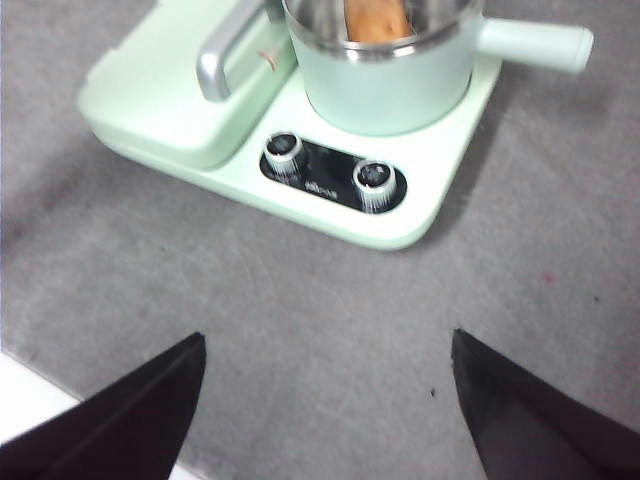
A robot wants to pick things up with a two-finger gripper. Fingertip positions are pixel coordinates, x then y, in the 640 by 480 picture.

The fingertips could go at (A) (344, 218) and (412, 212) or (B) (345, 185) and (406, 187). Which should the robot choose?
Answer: B

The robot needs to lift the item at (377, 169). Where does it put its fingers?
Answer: [[342, 189], [408, 183]]

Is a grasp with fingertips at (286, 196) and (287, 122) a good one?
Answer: No

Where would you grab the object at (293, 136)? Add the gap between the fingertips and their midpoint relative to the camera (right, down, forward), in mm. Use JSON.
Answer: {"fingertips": [[257, 134], [317, 179]], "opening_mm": 78, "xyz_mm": [-36, -72, 392]}

